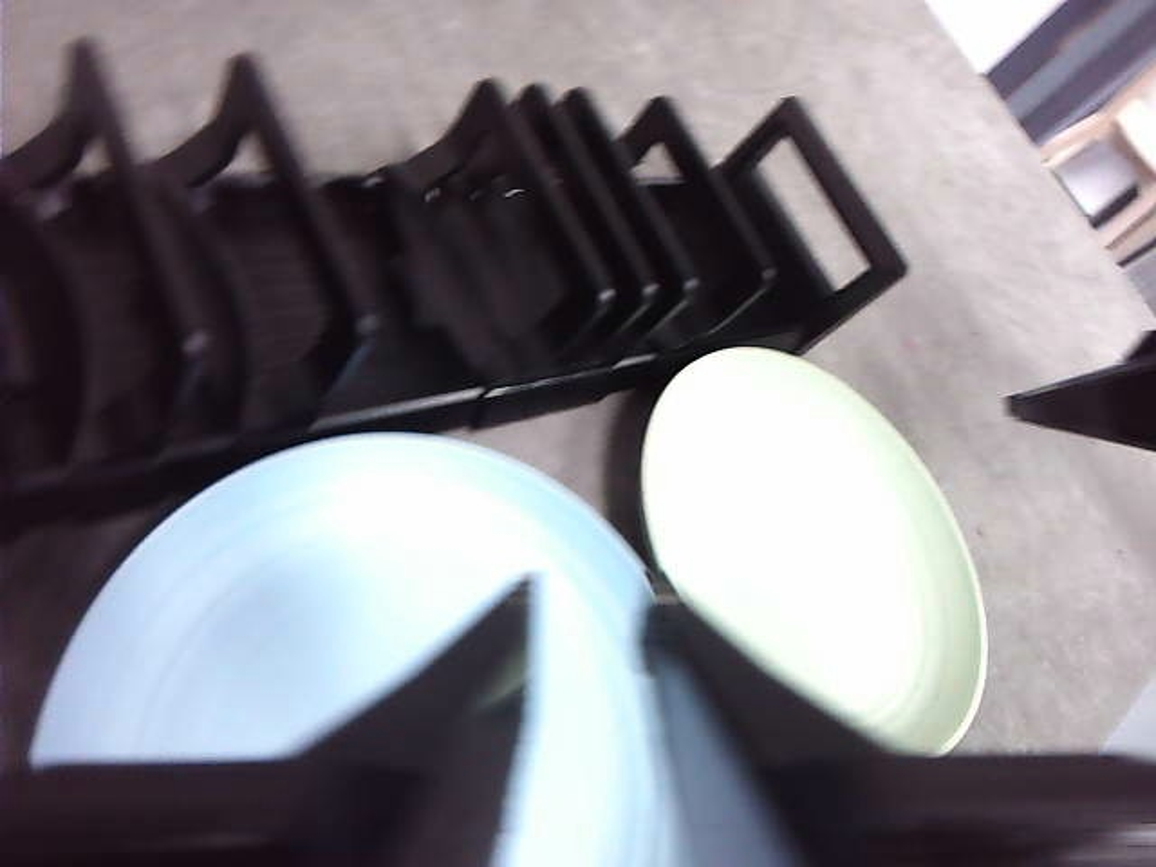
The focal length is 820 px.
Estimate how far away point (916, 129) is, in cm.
74.9
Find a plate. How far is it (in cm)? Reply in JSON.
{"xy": [801, 524], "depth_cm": 40.7}
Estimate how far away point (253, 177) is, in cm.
30.7
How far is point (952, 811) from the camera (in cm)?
5.3
